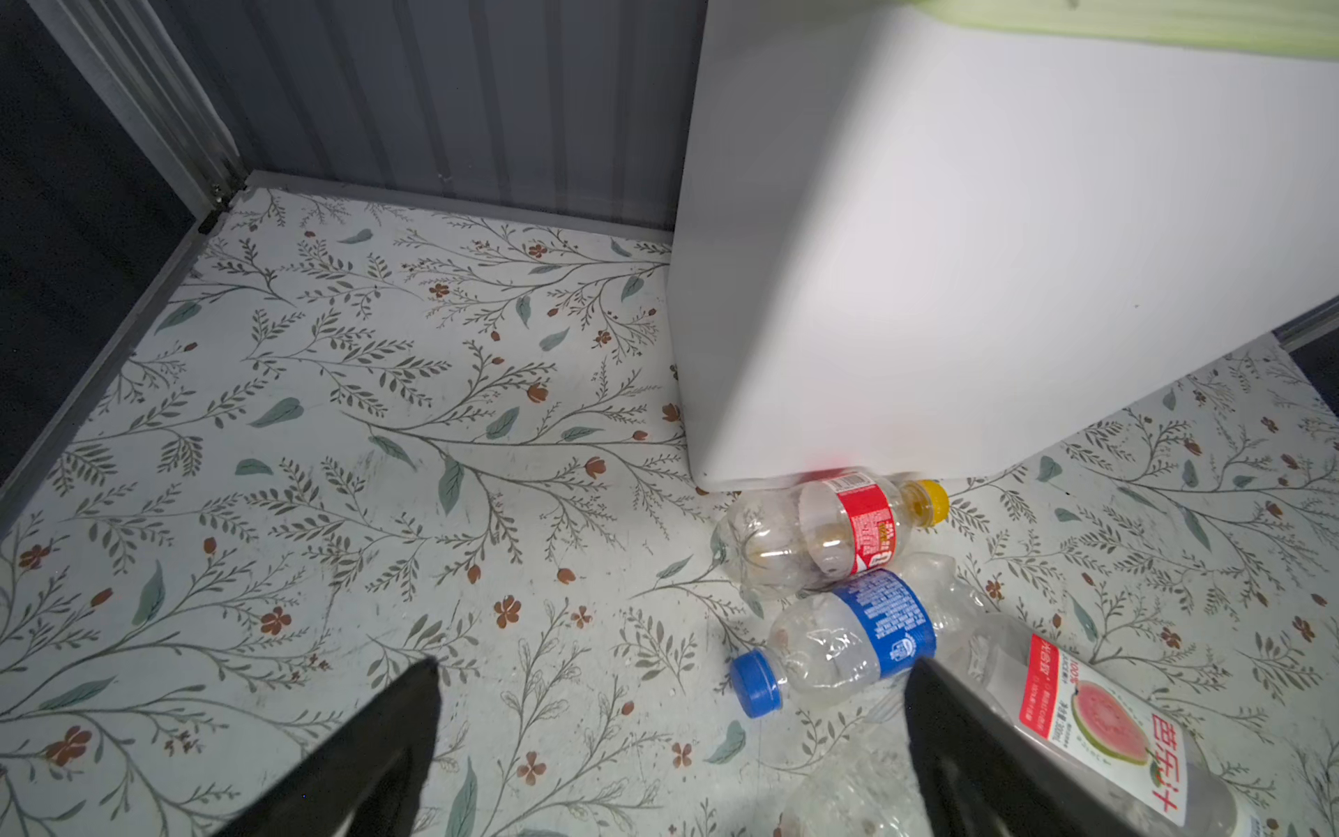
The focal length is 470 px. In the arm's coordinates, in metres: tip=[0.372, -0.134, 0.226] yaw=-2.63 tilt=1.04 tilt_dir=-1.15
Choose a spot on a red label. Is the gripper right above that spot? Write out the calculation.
Red label: pixel (1043, 660)
Spot straight below the gripper: (612, 724)
Gap right in the image ~ 0.252 m
Gap up in the image ~ 0.027 m
Image right, in the arm's axes = (cos(yaw), sin(yaw)) = (cos(-2.63), sin(-2.63)) = (-0.872, -0.490)
Image up, in the arm's axes = (-sin(yaw), cos(yaw)) = (0.490, -0.872)
Move = gap right * image right + gap up * image up = 0.252 * (-0.872, -0.490) + 0.027 * (0.490, -0.872) = (-0.207, -0.147) m
Goal = tip + move = (0.372, -0.134) + (-0.207, -0.147) = (0.165, -0.281) m
Distance to move = sqrt((-0.207)**2 + (-0.147)**2) = 0.254 m
Lined up (within 0.02 m)? 0.254 >= 0.02, so no
